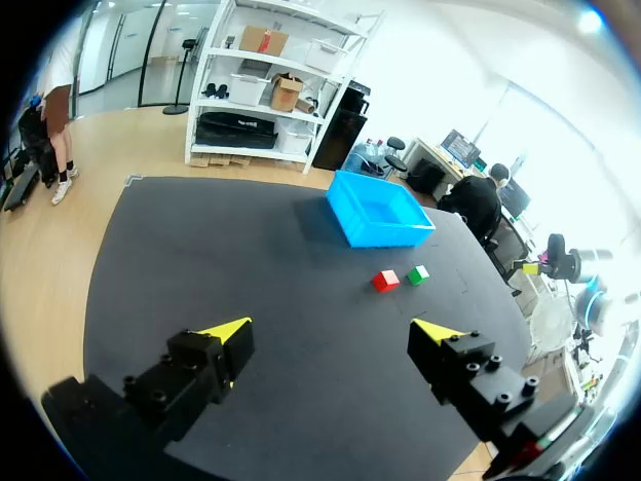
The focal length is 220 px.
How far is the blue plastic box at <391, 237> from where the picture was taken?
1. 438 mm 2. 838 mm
1. 438 mm

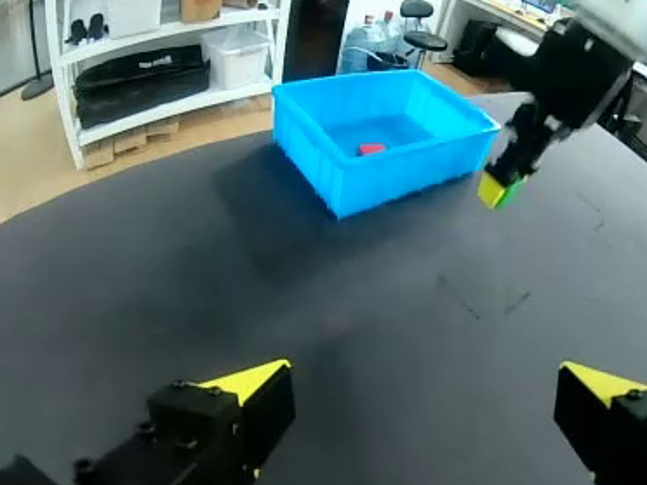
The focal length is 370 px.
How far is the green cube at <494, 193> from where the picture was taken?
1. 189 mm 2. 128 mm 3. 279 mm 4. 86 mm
3. 279 mm

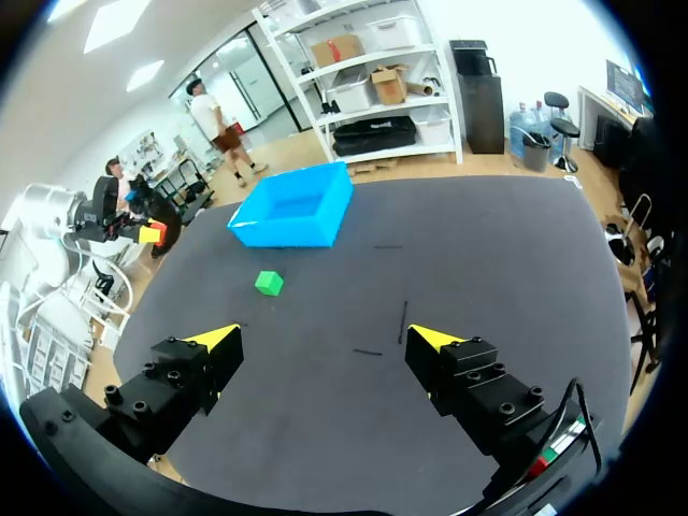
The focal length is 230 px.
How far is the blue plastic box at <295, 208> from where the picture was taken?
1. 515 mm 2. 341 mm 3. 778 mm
1. 515 mm

